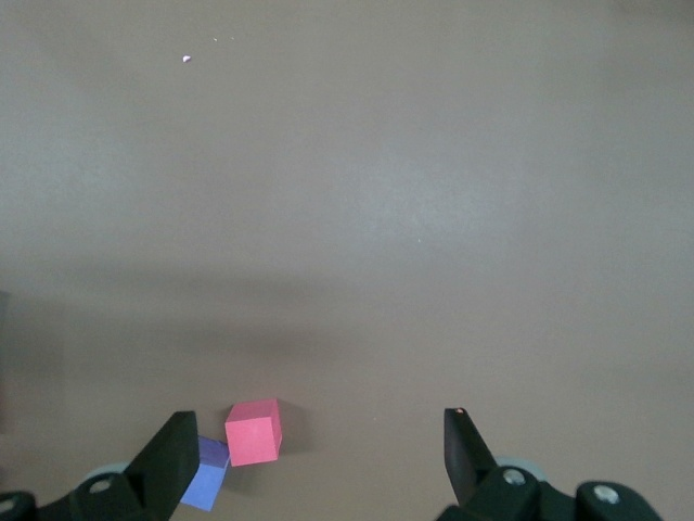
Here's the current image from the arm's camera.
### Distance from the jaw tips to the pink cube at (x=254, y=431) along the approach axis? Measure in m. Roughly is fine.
0.35 m

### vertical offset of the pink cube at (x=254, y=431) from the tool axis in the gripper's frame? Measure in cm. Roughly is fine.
20 cm down

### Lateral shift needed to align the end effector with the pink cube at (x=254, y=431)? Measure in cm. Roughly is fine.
11 cm to the left

